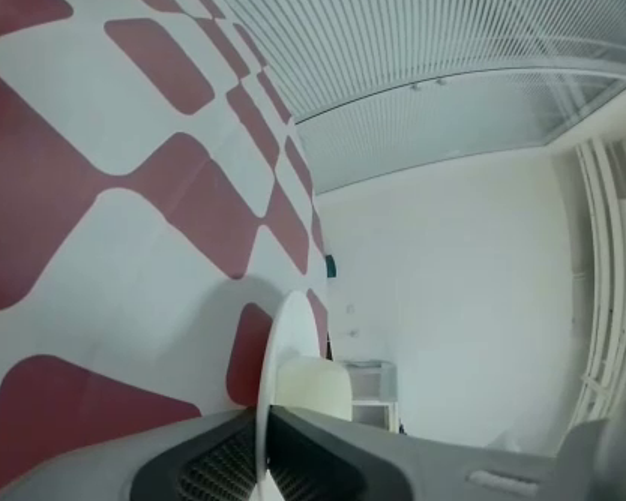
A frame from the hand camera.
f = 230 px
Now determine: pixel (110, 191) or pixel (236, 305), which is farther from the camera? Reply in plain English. Pixel (236, 305) is the more distant one.
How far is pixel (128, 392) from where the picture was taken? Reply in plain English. About 2.1 inches.
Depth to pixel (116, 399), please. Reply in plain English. 1.9 inches.
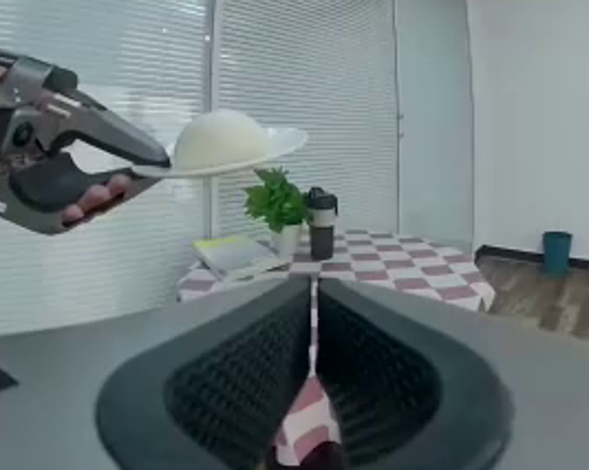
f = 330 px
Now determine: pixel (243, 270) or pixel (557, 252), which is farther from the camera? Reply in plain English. Pixel (557, 252) is the more distant one.
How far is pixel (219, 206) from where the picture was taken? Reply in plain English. About 46.8 inches.
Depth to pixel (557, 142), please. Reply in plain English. 83.3 inches.
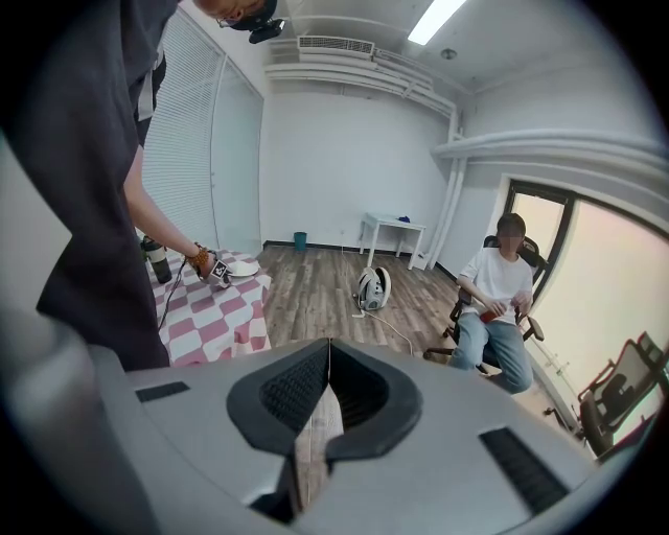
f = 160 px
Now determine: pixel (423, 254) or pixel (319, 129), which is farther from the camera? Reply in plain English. Pixel (423, 254) is the more distant one.
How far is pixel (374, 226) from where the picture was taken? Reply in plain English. About 87.1 inches.
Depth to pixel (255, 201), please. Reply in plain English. 85.4 inches.
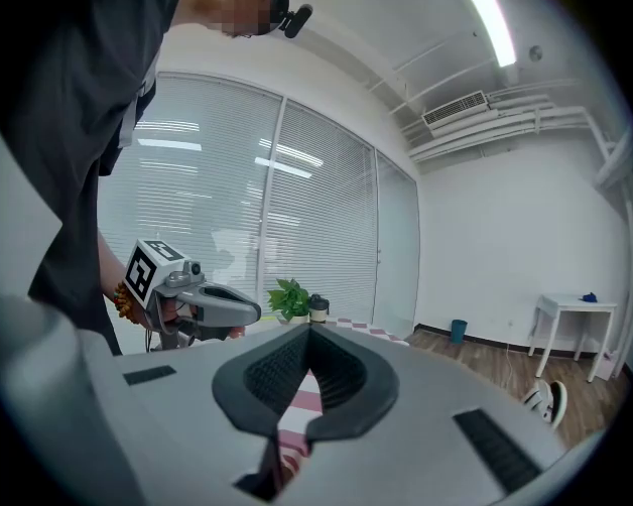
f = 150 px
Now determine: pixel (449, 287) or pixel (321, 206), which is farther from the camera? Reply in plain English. Pixel (449, 287) is the more distant one.
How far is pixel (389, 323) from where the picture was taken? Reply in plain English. About 64.9 inches.
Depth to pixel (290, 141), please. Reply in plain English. 38.8 inches.
